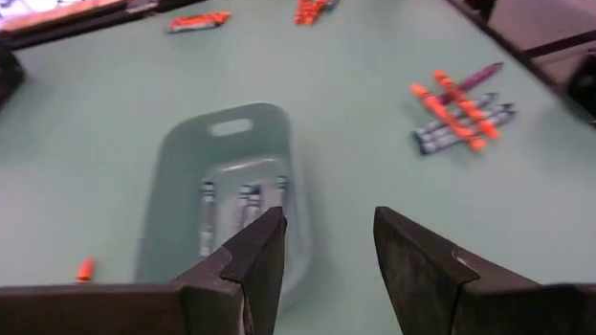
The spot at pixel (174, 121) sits 34.8 centimetres from the camera.
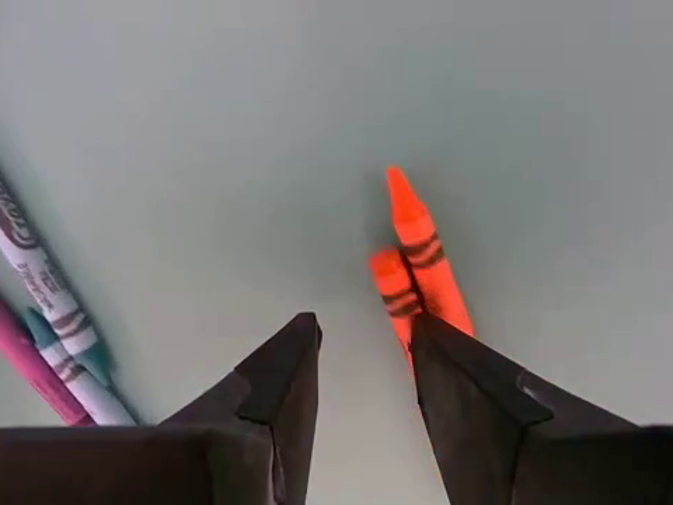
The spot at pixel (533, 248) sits 10.2 centimetres from the camera.
